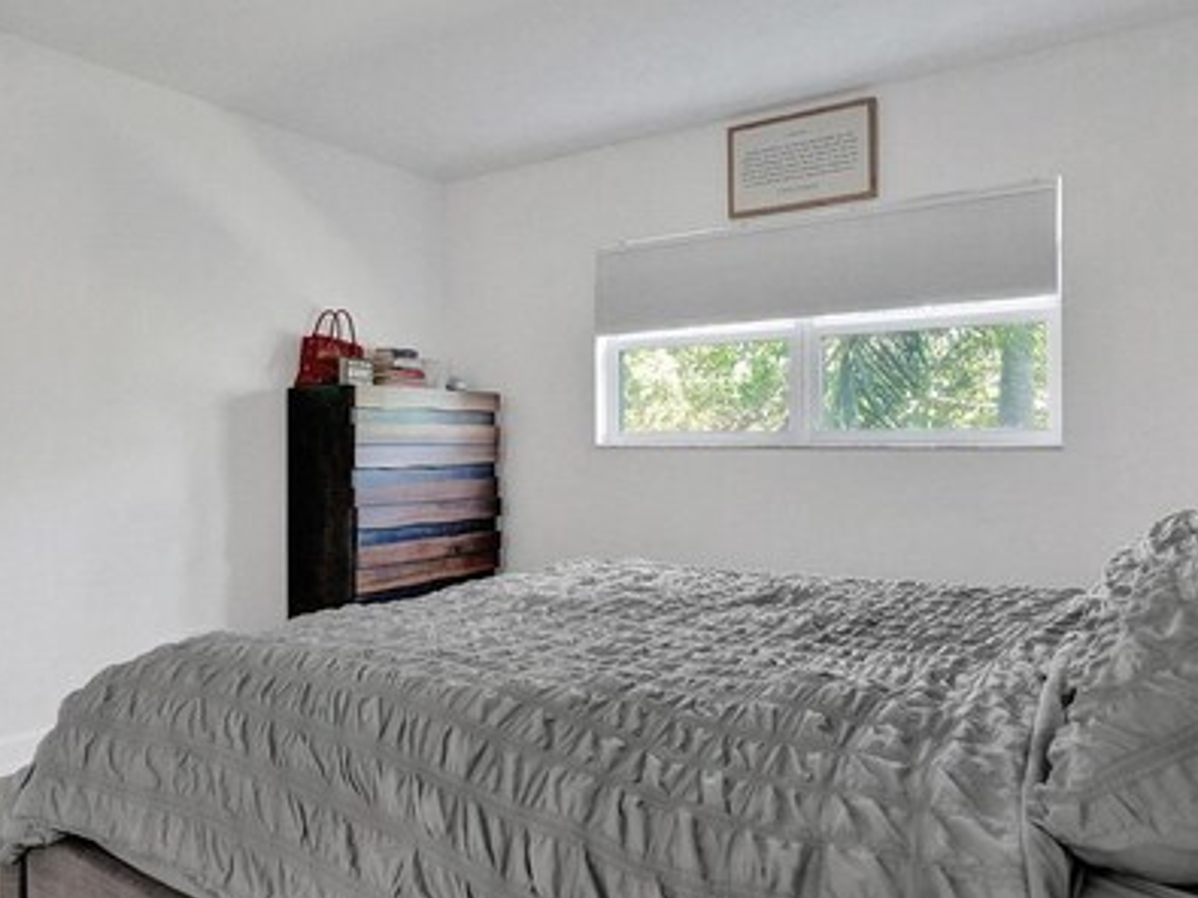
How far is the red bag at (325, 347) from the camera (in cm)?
409.8
